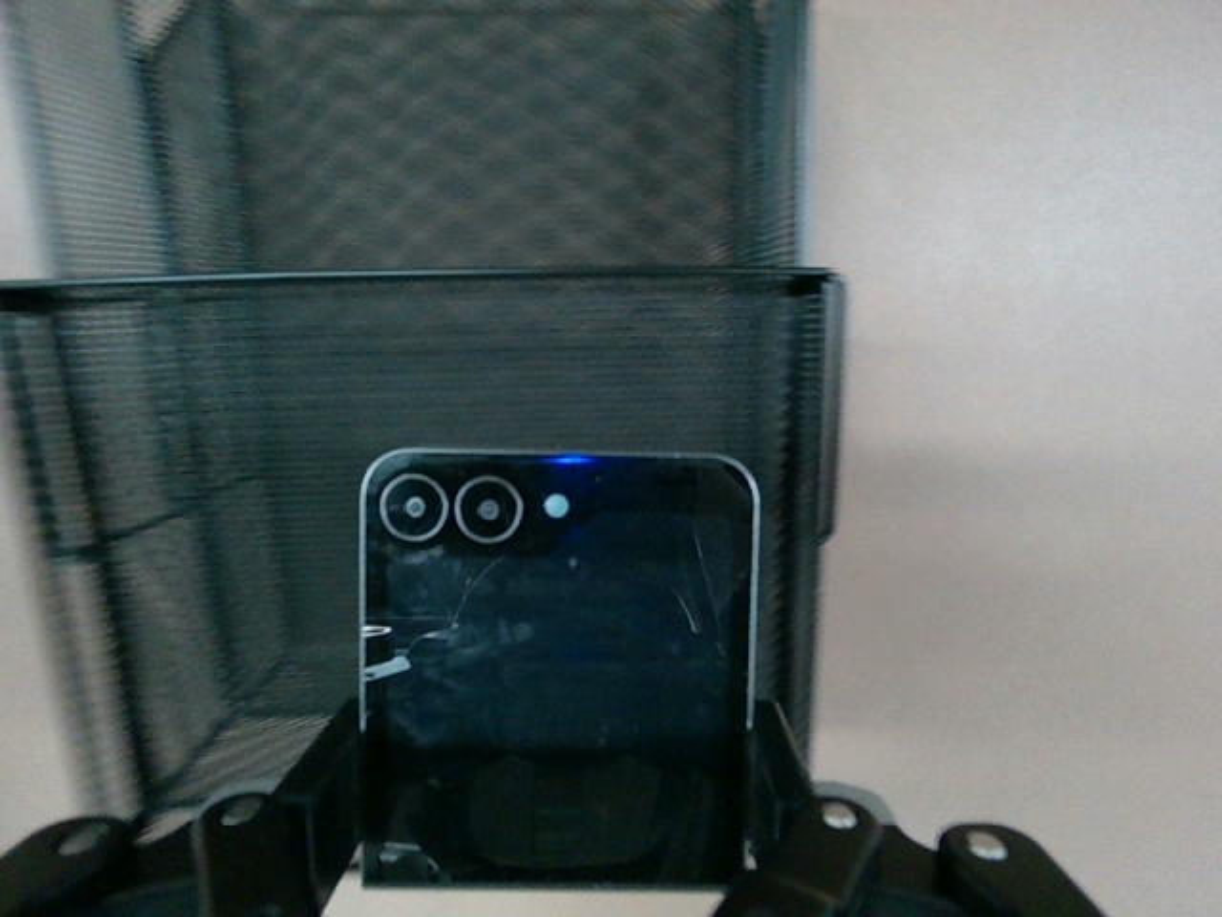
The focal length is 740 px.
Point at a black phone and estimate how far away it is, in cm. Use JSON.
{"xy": [558, 602], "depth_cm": 14.0}
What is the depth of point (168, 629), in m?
0.291
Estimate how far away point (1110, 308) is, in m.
0.368
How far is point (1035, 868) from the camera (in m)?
0.097
